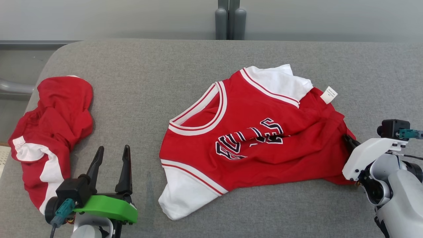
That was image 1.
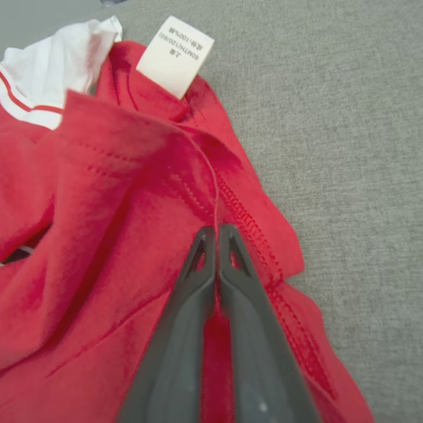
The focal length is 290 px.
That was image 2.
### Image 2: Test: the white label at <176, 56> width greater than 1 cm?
Yes

